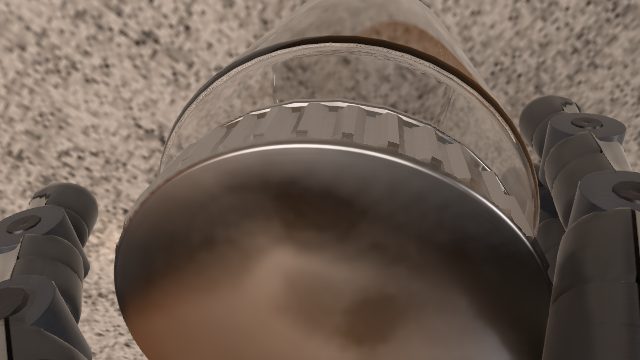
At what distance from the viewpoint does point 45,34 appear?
0.200 meters

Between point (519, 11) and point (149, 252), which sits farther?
point (519, 11)

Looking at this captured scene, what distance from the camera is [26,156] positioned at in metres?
0.230

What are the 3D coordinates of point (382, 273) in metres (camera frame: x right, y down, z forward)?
(0.011, 0.016, 0.068)

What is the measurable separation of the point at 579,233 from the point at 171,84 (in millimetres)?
203

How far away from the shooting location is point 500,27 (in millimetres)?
213

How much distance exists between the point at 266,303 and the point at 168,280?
19mm

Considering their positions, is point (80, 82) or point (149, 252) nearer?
point (149, 252)

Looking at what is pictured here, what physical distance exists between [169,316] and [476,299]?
5.9 cm

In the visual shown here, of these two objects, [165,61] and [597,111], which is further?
[597,111]

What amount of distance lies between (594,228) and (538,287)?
1.3 cm

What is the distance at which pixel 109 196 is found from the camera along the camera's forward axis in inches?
9.70

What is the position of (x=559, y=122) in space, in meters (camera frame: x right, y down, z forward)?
(0.060, -0.014, 0.101)

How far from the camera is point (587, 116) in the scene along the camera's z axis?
102mm

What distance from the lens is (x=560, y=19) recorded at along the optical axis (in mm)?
213

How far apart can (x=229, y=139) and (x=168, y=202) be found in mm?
15

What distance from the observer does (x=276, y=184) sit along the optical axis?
0.062m

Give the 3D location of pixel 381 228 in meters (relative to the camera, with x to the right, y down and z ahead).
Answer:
(0.010, 0.008, 0.064)

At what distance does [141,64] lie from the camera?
210 millimetres

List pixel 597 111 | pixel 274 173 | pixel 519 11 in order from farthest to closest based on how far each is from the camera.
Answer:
pixel 597 111 > pixel 519 11 > pixel 274 173

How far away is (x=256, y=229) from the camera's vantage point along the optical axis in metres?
0.067

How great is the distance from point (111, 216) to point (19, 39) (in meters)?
0.108

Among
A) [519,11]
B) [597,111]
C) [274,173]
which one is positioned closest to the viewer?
[274,173]
